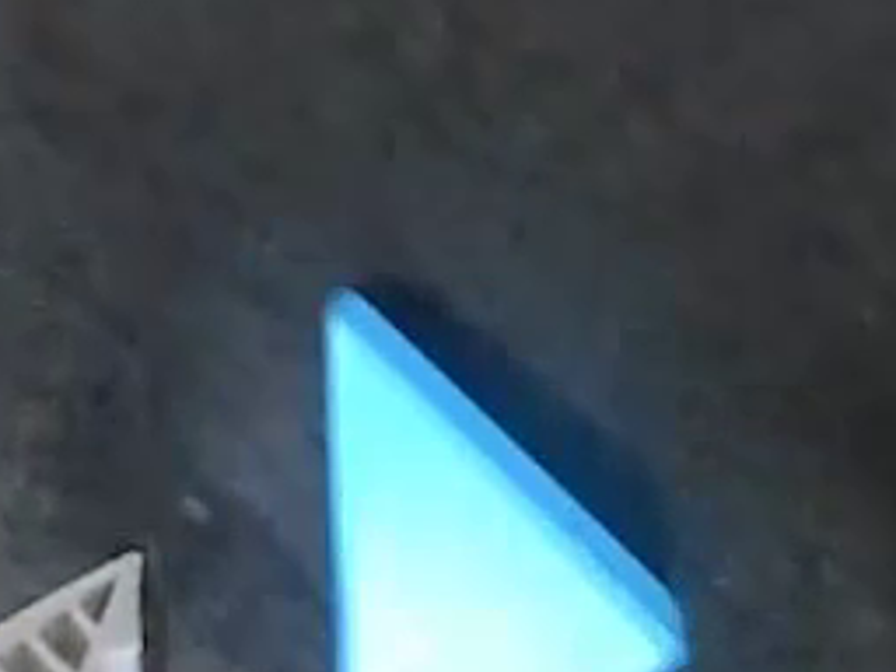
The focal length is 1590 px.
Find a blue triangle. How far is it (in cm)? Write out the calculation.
Location: (505, 628)
Edge pixels: (332, 599), (661, 589)
Size in the image = sqrt((661 - 332)^2 + (599 - 589)^2) = 329 px
Physical size ≈ 2.3 cm
Distance from the camera = focal length * physical size / size in the image = 1590 * 2.3 / 329 = 11.1 cm
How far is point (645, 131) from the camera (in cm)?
10.4
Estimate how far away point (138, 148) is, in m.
0.107
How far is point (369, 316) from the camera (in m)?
0.109
